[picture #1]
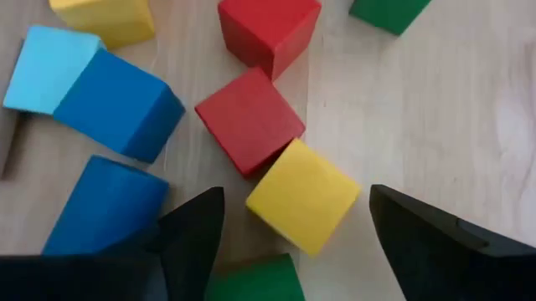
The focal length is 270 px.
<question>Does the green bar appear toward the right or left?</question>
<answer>Right.</answer>
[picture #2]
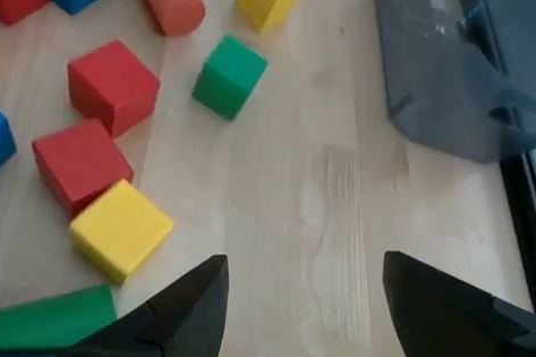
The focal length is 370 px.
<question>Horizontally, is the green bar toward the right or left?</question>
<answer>Left.</answer>
